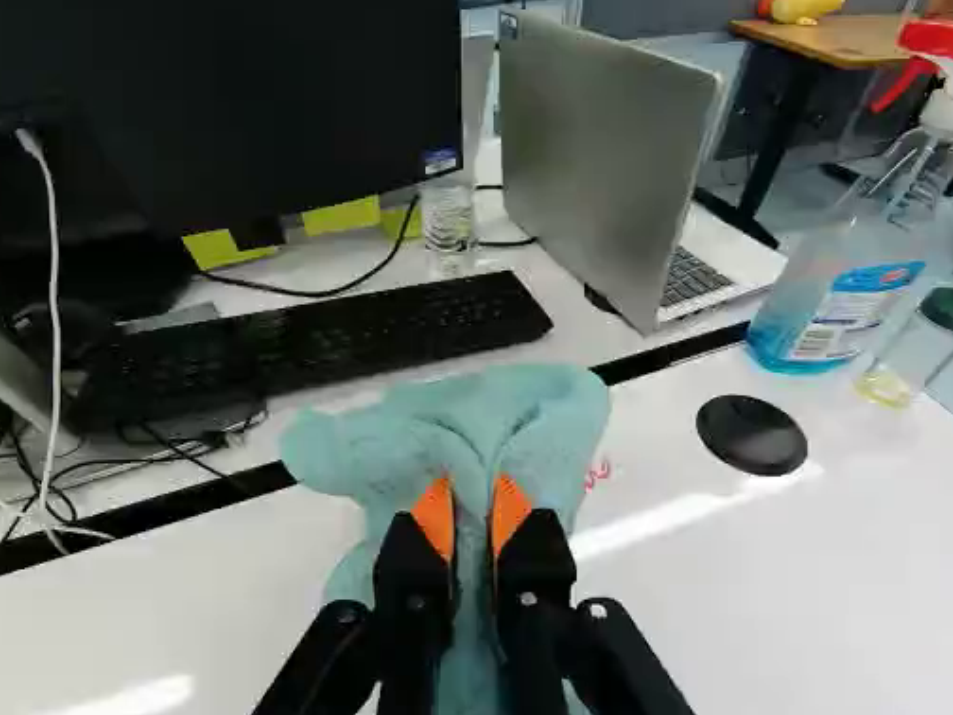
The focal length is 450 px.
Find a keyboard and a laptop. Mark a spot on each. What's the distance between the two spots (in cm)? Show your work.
Keyboard: at (314, 347), depth ~ 43.3 cm
Laptop: at (607, 139), depth ~ 40.6 cm
Difference across the image ~ 32.9 cm
Depth difference = 43.3 - 40.6 = 2.7 cm
Straight-line distance = sqrt(difference across the image**2 + depth difference**2) = sqrt(32.9**2 + 2.7**2) = 33.0 cm
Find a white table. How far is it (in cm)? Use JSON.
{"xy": [99, 659], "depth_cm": 28.7}
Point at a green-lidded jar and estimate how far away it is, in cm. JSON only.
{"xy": [927, 347], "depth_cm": 36.8}
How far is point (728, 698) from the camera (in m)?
0.27
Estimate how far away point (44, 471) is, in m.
0.33
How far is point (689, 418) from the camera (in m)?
0.41
